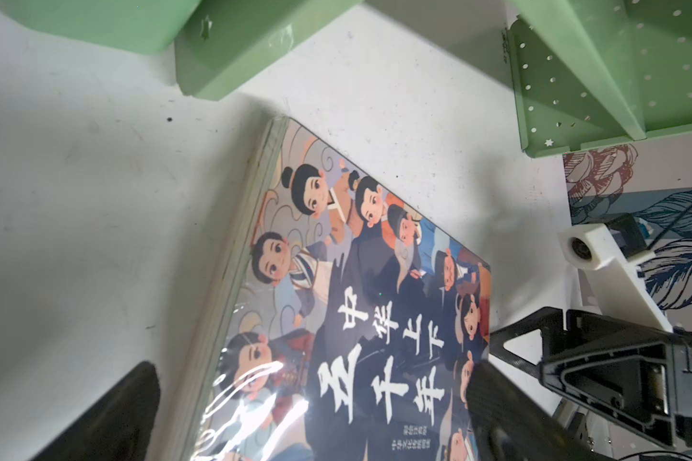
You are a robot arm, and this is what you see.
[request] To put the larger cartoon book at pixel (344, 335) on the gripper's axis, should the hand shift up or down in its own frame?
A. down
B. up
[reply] A.
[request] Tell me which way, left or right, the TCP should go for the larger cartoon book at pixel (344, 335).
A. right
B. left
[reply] A.
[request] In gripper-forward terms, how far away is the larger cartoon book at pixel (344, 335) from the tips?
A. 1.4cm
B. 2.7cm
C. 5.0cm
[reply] C.
